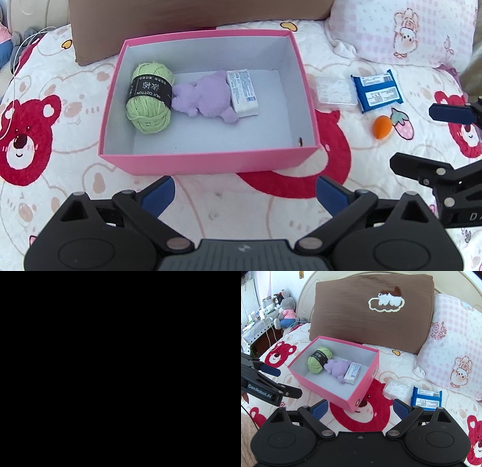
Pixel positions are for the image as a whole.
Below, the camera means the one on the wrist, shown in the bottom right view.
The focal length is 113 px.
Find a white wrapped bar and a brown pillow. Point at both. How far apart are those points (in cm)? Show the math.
White wrapped bar: pixel (353, 372), depth ≈ 41.4 cm
Brown pillow: pixel (369, 321), depth ≈ 43.2 cm
Gap across the image ≈ 22.7 cm
Depth gap = 43.2 - 41.4 = 1.8 cm
Straight-line distance = √(gap across the image² + depth gap²) = √(22.7² + 1.8²) = 22.8 cm
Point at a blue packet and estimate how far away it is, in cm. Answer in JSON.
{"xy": [426, 398], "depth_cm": 33.2}
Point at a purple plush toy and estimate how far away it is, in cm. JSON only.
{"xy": [337, 367], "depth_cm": 42.6}
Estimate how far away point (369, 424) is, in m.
0.322
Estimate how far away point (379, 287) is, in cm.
34.7
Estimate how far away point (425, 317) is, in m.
0.336
